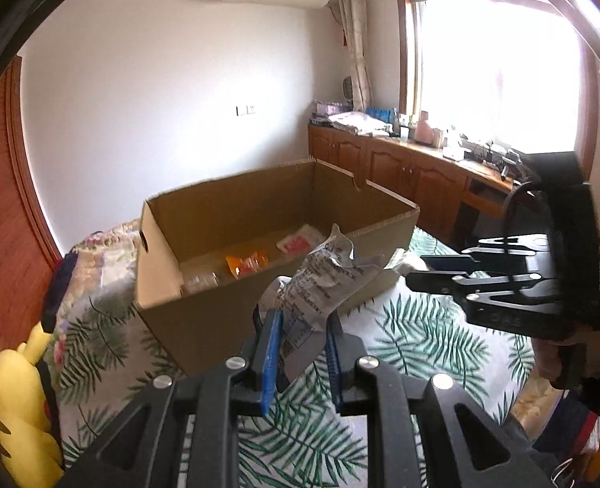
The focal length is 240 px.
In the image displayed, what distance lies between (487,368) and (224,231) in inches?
17.58

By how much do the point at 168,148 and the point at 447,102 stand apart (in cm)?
217.2

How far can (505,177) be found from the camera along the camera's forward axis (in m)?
0.895

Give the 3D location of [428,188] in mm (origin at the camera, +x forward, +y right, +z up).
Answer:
(1282, 760, 338)

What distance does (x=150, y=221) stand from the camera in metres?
0.294

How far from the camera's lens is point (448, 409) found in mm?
49

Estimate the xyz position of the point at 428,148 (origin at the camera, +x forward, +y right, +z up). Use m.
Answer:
(1.340, 0.831, 0.629)

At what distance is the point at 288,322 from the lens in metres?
0.119

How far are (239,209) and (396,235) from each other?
259 mm

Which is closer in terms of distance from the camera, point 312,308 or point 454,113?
point 312,308

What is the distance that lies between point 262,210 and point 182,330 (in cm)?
28.4

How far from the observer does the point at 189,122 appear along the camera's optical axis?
1.606 m

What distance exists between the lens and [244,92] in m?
1.699

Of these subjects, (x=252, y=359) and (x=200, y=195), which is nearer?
(x=252, y=359)

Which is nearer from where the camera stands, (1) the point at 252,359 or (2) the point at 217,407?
(2) the point at 217,407

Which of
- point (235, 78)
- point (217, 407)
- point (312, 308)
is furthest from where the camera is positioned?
point (235, 78)

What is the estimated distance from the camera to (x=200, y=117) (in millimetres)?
1638

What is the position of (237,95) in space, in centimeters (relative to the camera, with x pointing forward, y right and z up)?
(168.7, -51.2, 122.2)

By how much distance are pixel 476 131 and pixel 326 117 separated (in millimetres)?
1235

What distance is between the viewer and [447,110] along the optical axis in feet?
4.566

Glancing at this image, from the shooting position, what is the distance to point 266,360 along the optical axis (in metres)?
0.079

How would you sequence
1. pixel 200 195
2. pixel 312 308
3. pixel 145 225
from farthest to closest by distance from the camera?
pixel 200 195 → pixel 145 225 → pixel 312 308

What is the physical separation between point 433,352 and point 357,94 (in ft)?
6.865
